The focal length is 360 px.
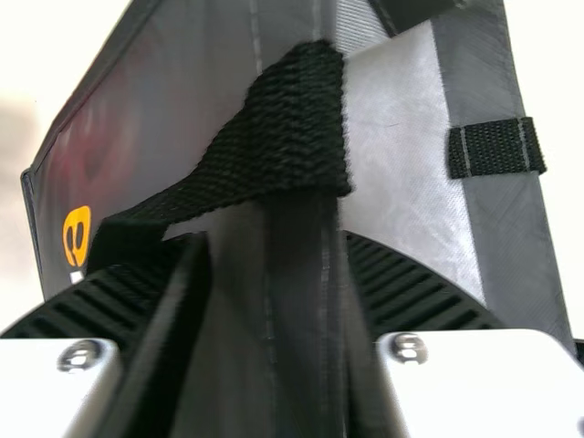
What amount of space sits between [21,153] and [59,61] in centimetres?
11.6

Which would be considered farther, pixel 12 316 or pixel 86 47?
pixel 86 47

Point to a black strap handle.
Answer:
(292, 128)

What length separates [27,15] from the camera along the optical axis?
38.8 centimetres

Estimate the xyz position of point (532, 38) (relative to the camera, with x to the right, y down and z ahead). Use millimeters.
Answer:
(297, -223, 439)

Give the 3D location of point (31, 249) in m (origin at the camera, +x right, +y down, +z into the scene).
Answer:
(-0.266, 0.032, 0.362)

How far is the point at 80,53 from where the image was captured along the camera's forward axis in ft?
1.343

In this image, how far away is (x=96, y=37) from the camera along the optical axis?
42.0 centimetres

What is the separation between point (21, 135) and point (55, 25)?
0.136 meters

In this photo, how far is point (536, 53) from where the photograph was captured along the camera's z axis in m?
0.439

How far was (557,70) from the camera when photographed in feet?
1.412

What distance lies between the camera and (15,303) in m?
0.351

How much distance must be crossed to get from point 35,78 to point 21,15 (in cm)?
7.0

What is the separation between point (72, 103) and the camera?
0.730 ft

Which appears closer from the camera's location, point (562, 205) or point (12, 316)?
point (12, 316)

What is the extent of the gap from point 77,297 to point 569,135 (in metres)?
0.531

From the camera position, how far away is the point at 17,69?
1.224ft
